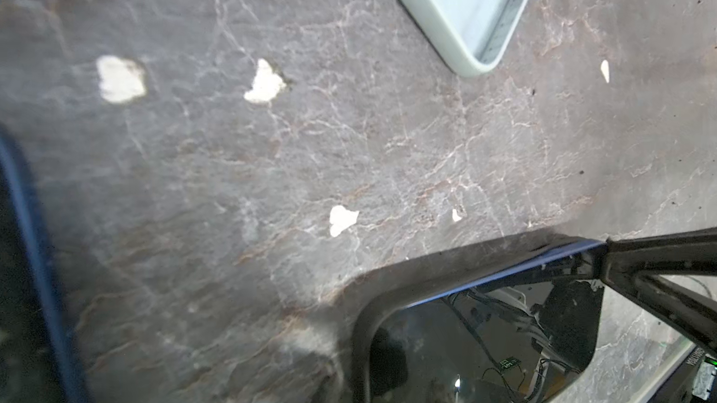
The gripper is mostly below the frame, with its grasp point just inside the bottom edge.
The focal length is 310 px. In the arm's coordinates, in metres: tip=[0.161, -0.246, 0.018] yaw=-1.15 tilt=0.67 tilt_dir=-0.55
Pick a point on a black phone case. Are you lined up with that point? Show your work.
Black phone case: at (363, 340)
Spot straight below the gripper: (378, 389)
Offset right in the image ≈ -0.003 m
Offset up in the image ≈ 0.015 m
Image right, in the arm's axes = (cos(yaw), sin(yaw)) = (cos(-1.15), sin(-1.15)) = (0.408, -0.913)
Image up, in the arm's axes = (-sin(yaw), cos(yaw)) = (0.913, 0.408)
Move = offset right · image right + offset up · image up = -0.003 · (0.408, -0.913) + 0.015 · (0.913, 0.408) = (0.012, 0.009) m
Goal = tip + move = (0.161, -0.246) + (0.012, 0.009) = (0.173, -0.237) m
Distance to move = √(0.012² + 0.009²) = 0.015 m
Lined up (within 0.02 m)? 0.015 < 0.02, so yes
